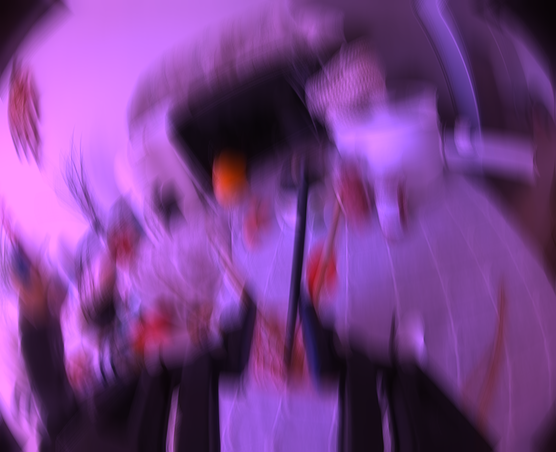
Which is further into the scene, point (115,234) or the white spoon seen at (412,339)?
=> Farther: point (115,234)
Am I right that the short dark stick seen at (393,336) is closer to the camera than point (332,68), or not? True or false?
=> True.
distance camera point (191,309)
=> Maybe 686 millimeters.
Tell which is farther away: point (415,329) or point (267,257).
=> Point (267,257) is more distant.
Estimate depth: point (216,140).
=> It's roughly 473 millimeters from the lens.
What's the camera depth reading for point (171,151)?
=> Somewhere near 543 millimeters.
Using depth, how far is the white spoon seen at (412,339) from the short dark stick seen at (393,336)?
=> That's roughly 29 millimeters.
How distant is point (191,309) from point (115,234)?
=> Roughly 388 millimeters.
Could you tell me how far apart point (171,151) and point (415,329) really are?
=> Somewhere around 703 millimeters.
